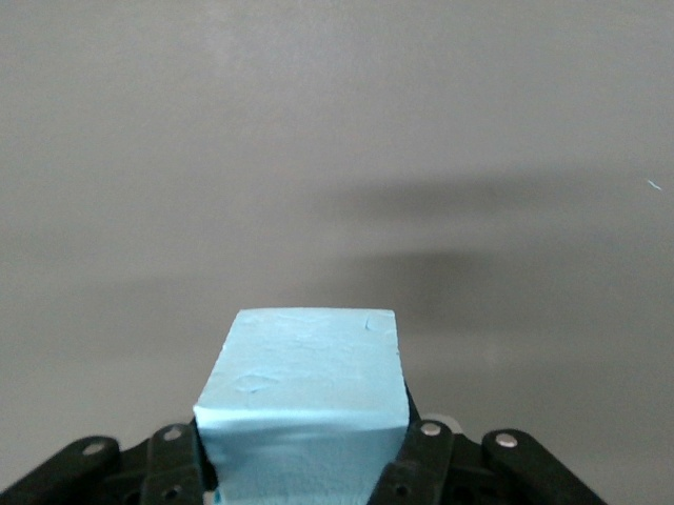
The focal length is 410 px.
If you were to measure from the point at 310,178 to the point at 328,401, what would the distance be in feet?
0.842

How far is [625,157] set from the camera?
333 mm

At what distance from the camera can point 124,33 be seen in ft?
1.016

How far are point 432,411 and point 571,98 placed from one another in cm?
31.9

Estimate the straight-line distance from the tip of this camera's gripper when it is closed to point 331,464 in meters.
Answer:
0.050

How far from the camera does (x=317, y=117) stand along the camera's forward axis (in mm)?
328

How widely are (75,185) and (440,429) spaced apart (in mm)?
368

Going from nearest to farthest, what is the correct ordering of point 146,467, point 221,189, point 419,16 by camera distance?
point 146,467 < point 419,16 < point 221,189

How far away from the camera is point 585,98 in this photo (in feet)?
1.043

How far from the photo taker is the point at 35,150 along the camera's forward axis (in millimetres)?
342

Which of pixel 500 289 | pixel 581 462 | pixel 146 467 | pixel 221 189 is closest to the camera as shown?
pixel 146 467

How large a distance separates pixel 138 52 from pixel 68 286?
22.5cm

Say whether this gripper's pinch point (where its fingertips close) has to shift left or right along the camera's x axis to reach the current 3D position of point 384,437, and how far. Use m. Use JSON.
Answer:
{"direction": "right", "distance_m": 0.023}

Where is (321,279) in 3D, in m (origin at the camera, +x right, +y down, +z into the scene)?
(-0.017, 0.021, 0.377)

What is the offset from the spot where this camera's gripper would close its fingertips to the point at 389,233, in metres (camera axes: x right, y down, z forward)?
(0.053, -0.083, 0.196)

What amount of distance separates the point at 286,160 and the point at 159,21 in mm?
139

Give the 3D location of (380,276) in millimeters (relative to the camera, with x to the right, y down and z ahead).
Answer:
(37, 18, 375)

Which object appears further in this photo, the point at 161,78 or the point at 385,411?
the point at 161,78

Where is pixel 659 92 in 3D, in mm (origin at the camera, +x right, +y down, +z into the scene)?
(249, -129, 315)

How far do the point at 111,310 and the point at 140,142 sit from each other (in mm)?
168

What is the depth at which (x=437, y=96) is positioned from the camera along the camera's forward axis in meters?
0.320

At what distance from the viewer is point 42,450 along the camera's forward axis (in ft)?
1.503

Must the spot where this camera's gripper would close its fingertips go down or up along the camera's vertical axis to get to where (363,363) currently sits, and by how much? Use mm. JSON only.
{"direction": "up", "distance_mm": 28}

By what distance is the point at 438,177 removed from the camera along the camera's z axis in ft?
1.123

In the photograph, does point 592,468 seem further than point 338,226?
Yes

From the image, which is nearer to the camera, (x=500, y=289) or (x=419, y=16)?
(x=419, y=16)

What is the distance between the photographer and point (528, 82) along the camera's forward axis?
1.034 feet
